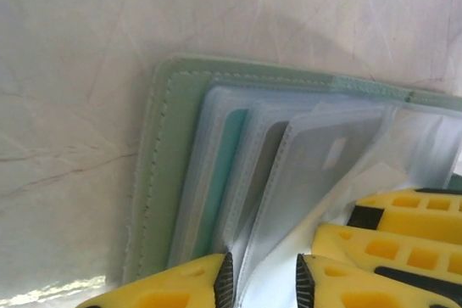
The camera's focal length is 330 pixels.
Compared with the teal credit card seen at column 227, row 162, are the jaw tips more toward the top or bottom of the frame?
bottom
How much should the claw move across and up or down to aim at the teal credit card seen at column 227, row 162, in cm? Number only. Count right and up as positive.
(-0.9, 3.4)
